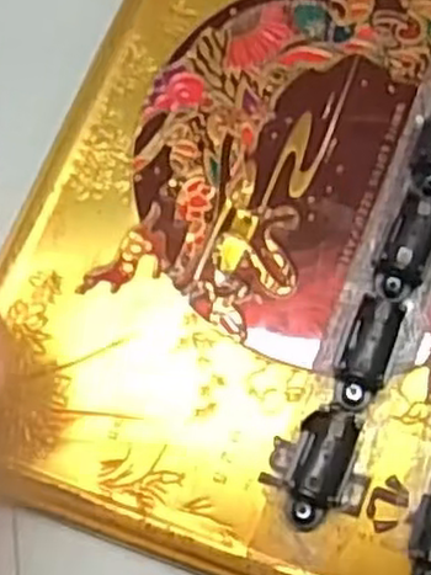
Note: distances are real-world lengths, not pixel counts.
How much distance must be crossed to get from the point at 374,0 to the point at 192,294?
12.8 cm

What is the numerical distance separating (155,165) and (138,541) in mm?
124

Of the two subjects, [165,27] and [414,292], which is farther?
[165,27]

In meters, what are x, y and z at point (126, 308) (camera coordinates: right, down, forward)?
(-0.028, 0.007, 0.281)

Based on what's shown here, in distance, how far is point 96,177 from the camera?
298mm

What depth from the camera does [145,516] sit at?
0.857 feet

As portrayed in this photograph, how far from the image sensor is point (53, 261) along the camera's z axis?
288 millimetres

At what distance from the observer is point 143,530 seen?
0.260 metres

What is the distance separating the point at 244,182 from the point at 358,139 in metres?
0.043

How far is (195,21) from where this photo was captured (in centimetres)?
31.2

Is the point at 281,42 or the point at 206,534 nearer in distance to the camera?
the point at 206,534

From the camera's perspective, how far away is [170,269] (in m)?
0.284

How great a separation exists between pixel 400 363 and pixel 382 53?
4.46 inches

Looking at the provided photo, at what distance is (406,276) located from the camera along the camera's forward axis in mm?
272

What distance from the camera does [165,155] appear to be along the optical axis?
0.298 metres

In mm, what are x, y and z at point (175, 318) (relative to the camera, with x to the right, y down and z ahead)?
(-13, 10, 279)

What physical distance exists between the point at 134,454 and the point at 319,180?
0.359 ft

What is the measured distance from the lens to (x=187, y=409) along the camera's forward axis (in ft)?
0.888

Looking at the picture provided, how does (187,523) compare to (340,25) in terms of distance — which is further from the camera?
(340,25)

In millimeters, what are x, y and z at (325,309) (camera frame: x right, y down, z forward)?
(36, 7, 278)

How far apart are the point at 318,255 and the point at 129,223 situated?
0.063 m
